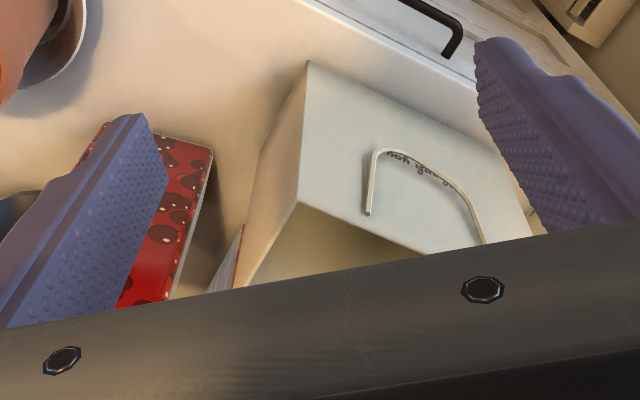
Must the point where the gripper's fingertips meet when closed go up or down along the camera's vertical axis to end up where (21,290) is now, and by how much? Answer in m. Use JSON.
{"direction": "down", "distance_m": 0.042}

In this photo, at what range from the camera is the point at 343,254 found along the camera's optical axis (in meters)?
0.491

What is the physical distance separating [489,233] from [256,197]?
172 mm

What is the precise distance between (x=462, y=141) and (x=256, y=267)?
0.242 metres

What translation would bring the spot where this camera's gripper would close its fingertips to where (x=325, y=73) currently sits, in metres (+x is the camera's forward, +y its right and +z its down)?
(0.312, 0.007, -0.077)

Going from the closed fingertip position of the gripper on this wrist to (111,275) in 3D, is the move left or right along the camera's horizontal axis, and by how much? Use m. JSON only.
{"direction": "left", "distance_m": 0.046}

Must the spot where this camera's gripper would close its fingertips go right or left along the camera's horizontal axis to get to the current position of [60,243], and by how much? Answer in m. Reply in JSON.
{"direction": "left", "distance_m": 0.050}

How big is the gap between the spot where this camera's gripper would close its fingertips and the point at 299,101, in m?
0.275

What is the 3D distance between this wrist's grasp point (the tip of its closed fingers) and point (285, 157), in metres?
0.233

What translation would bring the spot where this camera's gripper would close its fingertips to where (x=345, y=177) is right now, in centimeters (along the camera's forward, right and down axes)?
(19.8, 1.8, 1.2)

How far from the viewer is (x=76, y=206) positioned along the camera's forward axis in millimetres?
136

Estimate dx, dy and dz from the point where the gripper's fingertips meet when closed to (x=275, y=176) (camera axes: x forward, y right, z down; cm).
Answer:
(23.9, -2.9, 0.9)

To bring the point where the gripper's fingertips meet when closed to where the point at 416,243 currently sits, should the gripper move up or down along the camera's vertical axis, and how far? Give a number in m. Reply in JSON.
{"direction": "down", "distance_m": 0.051}

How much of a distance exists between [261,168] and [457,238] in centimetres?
18.1

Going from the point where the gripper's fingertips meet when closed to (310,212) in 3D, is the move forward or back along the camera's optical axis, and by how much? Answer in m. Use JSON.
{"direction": "forward", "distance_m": 0.330}

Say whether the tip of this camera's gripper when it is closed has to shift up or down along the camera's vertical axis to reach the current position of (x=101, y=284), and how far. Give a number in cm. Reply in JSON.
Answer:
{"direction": "down", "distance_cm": 4.4}

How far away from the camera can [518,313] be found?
6.4cm

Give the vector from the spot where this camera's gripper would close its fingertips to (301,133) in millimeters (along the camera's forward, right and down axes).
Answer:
(216, -10, -18)

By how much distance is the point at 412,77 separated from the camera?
20.09 inches

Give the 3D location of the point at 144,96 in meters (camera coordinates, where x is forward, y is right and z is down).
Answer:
(0.525, -0.150, -0.089)
